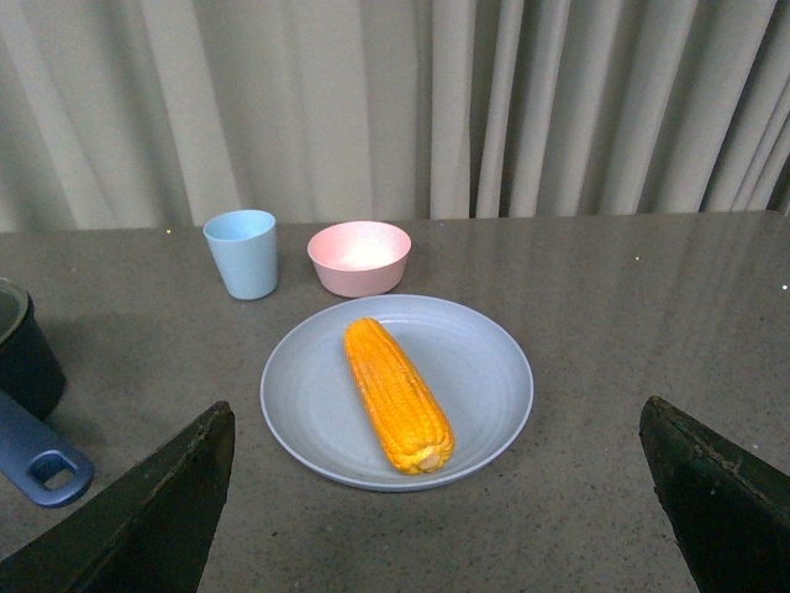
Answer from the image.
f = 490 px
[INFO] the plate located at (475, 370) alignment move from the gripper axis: right 6 centimeters; down 21 centimeters
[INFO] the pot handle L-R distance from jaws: left 21 centimeters
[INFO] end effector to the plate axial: 28 centimeters
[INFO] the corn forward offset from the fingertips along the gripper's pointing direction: 18 centimeters
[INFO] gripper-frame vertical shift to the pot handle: down 14 centimeters
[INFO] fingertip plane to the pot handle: 11 centimeters
